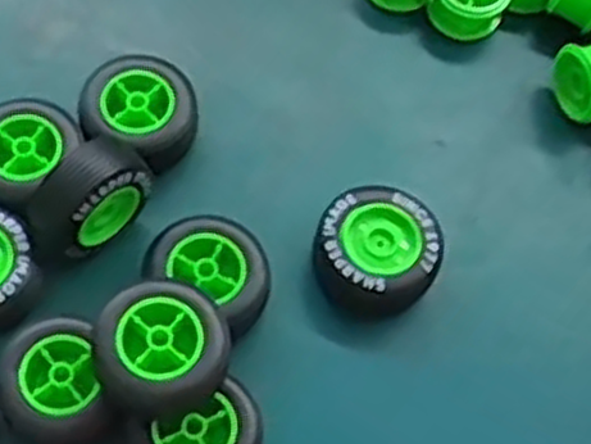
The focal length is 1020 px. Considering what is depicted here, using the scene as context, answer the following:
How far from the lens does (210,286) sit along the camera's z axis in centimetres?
39.6

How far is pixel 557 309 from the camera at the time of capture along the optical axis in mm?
424

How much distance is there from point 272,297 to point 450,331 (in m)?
0.074

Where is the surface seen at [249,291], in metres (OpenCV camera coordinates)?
(-0.018, 0.027, 0.401)

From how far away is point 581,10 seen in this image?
46.7 centimetres

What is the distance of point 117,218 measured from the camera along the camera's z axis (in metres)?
0.403

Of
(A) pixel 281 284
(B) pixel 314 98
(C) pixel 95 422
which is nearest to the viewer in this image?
(C) pixel 95 422

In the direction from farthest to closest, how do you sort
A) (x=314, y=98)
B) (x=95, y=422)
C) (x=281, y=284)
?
(x=314, y=98) → (x=281, y=284) → (x=95, y=422)

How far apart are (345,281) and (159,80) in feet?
0.378

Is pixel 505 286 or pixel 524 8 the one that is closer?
pixel 505 286

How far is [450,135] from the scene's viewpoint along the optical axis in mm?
450

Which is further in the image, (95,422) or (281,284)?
(281,284)

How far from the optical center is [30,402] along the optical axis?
0.368 metres

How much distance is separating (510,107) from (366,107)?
64 mm

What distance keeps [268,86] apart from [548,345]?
15.9 centimetres

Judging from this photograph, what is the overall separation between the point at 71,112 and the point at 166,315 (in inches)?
4.29

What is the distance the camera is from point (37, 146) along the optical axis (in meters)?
0.412

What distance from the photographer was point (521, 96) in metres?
0.464

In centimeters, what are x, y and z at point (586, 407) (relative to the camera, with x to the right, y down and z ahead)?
(11.4, 7.3, 41.3)

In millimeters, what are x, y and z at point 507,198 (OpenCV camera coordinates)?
(88, -10, 438)

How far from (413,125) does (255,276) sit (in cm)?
10.5

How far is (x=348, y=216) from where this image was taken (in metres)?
0.409
